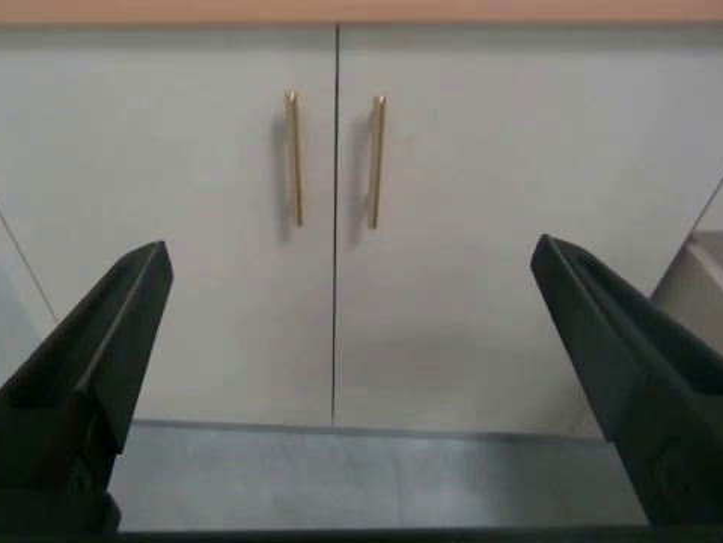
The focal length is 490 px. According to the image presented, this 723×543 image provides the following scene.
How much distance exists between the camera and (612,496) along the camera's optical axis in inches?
34.76

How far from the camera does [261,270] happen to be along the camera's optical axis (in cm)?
58.3

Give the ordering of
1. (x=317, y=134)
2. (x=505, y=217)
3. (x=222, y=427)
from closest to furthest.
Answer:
(x=317, y=134)
(x=505, y=217)
(x=222, y=427)

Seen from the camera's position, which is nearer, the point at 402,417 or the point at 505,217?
the point at 505,217

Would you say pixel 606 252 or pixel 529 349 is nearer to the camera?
pixel 606 252

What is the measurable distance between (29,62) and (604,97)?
522mm

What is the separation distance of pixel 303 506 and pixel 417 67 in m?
0.72

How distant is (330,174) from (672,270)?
1.399 feet

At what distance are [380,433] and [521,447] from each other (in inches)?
10.47

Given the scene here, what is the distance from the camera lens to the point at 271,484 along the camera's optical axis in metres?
0.84

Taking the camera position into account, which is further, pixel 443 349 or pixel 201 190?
pixel 443 349

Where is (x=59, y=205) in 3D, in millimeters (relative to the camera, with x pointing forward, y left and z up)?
(515, 343, 74)

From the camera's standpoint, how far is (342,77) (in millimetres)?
431

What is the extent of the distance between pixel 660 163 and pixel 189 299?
54.8 centimetres

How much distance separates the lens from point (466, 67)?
0.43m

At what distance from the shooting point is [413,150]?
0.48 meters

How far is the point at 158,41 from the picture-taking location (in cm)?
40.5

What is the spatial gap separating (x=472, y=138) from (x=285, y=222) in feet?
0.70

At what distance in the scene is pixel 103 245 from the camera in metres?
0.55

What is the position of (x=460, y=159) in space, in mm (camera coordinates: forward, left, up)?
(488, -95, 110)

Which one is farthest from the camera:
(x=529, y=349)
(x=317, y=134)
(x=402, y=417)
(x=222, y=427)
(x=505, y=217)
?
(x=222, y=427)

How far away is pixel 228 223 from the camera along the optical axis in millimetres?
534

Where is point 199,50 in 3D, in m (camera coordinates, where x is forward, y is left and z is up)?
(0.411, 0.142, 0.193)
